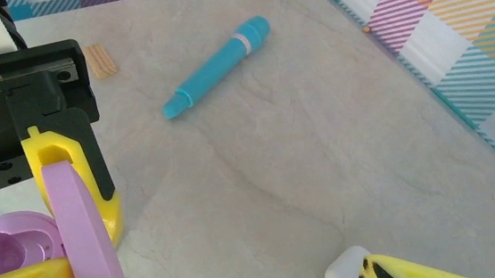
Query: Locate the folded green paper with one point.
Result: No folded green paper visible
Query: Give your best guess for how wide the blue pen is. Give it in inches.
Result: Around 1.3 inches
